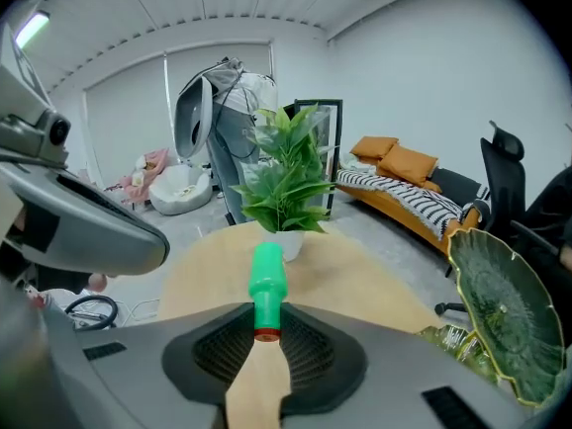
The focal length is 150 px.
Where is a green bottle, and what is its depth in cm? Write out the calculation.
Location: (266, 275)
Endpoints: (248, 292), (287, 292)
Apparent span = 287 - 248 = 39 px
Actual span ≈ 3.2 cm
Depth = focal length × actual span / apparent span = 150 × 3.2 / 39 = 12.3 cm
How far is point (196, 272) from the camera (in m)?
0.337
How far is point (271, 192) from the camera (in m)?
0.238
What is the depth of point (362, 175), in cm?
143.8
